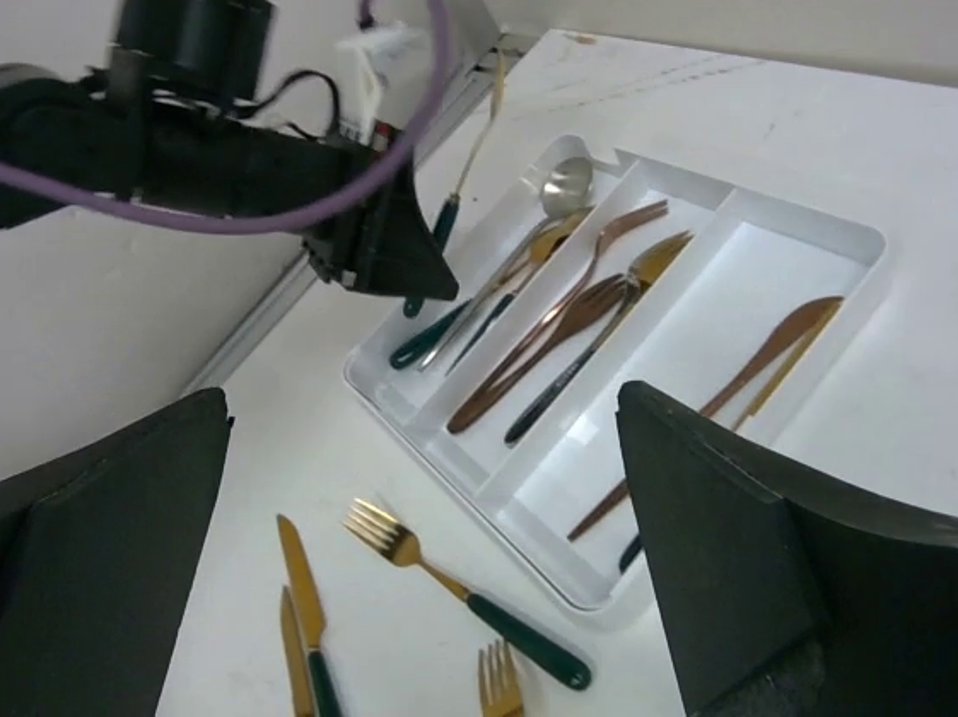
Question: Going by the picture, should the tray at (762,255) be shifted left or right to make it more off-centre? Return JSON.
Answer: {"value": "right"}

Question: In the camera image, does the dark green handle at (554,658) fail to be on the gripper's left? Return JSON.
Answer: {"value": "yes"}

